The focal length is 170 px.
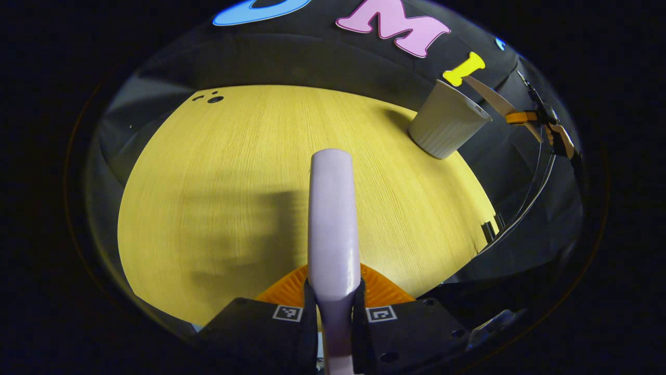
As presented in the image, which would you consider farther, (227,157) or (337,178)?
(227,157)

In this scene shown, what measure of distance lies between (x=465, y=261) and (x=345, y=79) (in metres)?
0.801

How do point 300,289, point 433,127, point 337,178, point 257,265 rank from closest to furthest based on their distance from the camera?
1. point 300,289
2. point 337,178
3. point 257,265
4. point 433,127

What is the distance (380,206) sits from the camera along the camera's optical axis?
0.308 m

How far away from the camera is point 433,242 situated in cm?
29.4

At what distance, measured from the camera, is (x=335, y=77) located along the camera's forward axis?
1.670ft

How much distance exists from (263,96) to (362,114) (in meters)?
0.349

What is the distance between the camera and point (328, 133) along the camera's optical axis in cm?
39.1

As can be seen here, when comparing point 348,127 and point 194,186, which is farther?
point 348,127

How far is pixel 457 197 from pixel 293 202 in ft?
1.564

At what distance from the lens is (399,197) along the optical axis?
33.8cm

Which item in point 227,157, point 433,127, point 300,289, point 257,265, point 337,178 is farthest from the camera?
point 433,127

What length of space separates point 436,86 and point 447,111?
117 mm

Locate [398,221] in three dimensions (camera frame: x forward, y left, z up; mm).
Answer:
(301, -128, -67)

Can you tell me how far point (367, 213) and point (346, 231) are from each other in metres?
0.187

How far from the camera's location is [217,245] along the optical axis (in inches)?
7.18

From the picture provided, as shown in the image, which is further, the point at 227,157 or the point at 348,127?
the point at 348,127

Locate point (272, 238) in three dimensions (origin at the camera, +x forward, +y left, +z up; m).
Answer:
(0.218, 0.087, -0.077)

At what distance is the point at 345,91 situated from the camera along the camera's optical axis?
58.7 centimetres

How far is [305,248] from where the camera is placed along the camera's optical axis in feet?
0.737

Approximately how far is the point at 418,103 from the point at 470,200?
1.898 feet

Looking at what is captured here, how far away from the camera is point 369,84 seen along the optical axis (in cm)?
54.7

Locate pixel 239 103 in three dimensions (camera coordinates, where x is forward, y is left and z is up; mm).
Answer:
(381, 285, 299)
